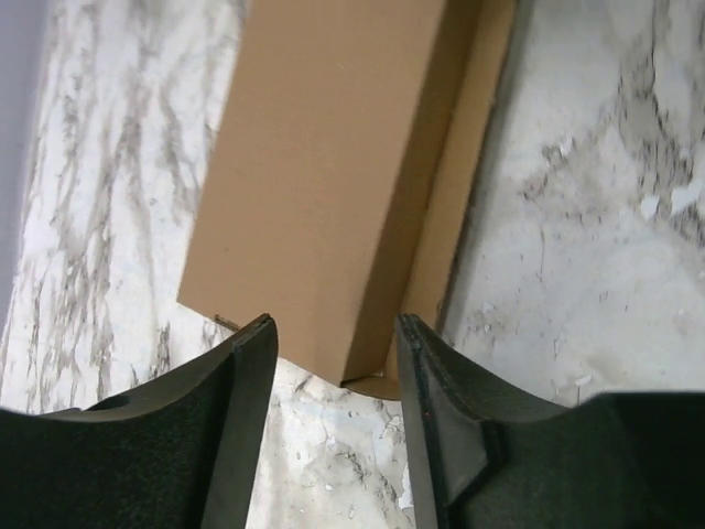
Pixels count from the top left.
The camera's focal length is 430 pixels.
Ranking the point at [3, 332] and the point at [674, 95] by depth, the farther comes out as the point at [3, 332].
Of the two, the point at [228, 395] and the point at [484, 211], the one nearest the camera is the point at [228, 395].
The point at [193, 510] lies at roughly 73 millimetres from the camera.
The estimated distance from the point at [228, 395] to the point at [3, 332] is 576 millimetres.
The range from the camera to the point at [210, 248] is 240 millimetres.
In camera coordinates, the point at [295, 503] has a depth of 229 millimetres.
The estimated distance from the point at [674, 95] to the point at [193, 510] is 193 millimetres.
